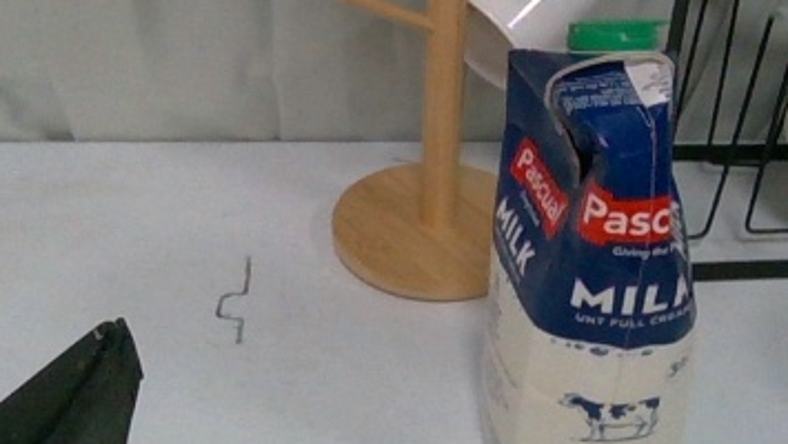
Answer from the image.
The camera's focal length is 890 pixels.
Prompt: How big is the sideways gap from the hand to the green cap near (620, 41), and which way, in cm?
Response: Right by 6.4 centimeters

Prompt: How deep is the green cap near (620, 41) relative to the fingertips, in the gripper's pointing direction, in cm?
Response: About 19.4 centimeters

